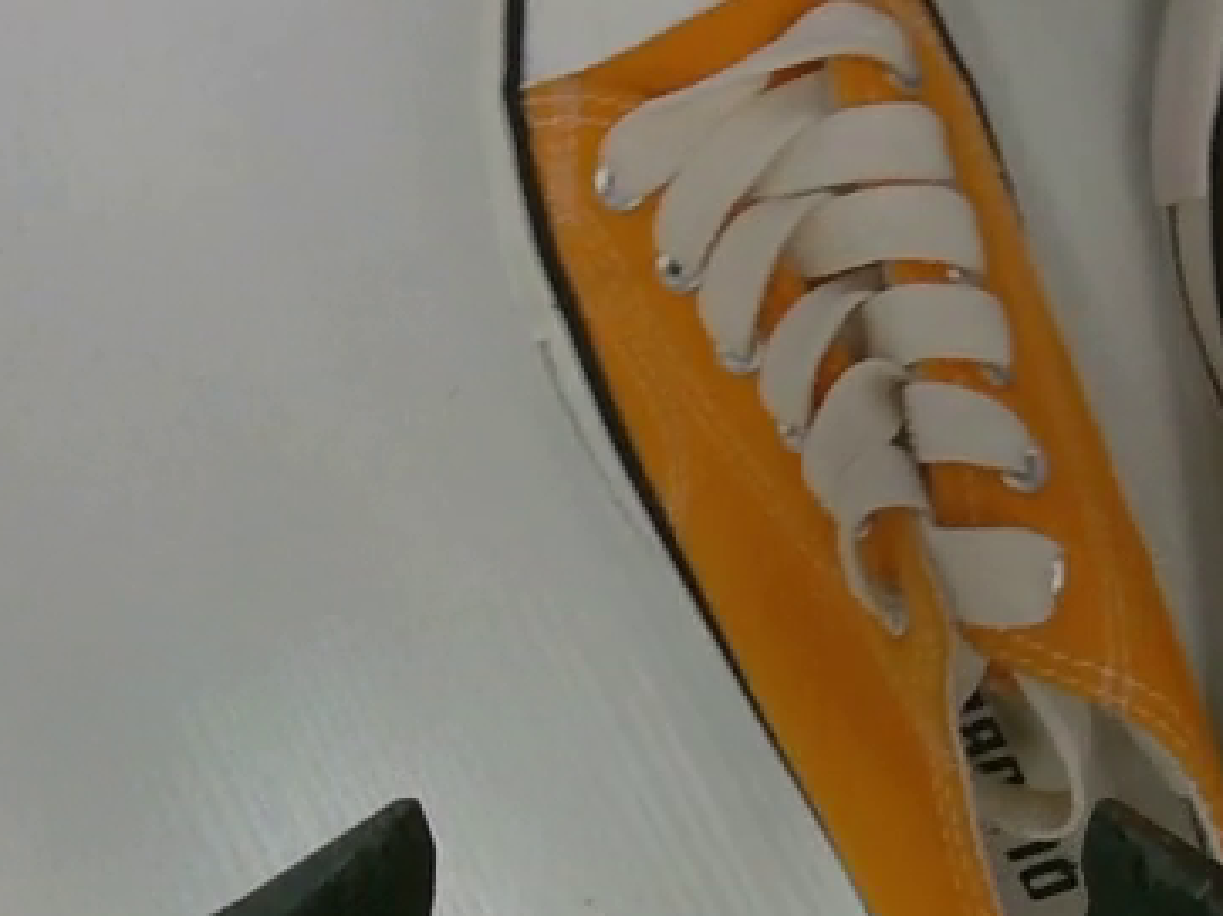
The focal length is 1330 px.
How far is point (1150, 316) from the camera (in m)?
0.255
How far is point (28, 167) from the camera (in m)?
0.252
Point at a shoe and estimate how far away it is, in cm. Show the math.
Position in the image: (799, 339)
Edge pixels: (680, 570), (1089, 417)
Apparent span = √((1089 - 680)² + (570 - 417)²) = 437 px
True span ≈ 7.3 cm
Distance from the camera = focal length × true span / apparent span = 1330 × 7.3 / 437 = 22.2 cm
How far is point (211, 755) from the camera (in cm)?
26.0
